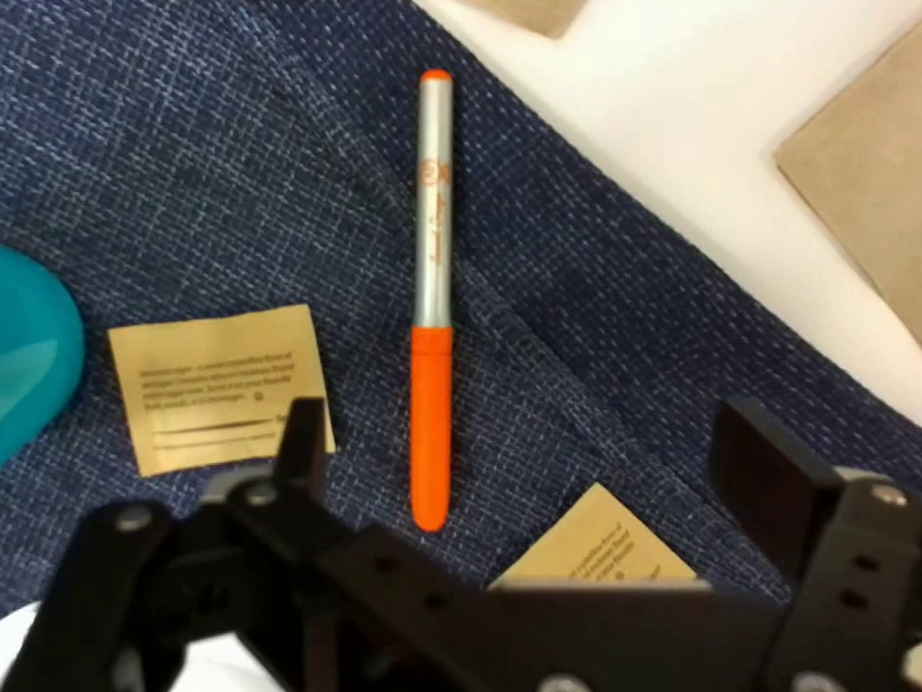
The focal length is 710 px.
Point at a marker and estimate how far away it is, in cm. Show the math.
Pixel: (435, 174)
Endpoints: (429, 530), (434, 69)
Size in pixels = sqrt((434 - 429)^2 + (530 - 69)^2) = 461 px
Physical size ≈ 14.3 cm
Depth = focal length * physical size / size in pixels = 710 * 14.3 / 461 = 22.0 cm
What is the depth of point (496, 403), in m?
0.235
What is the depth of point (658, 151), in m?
0.225
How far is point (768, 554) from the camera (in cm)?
13.5
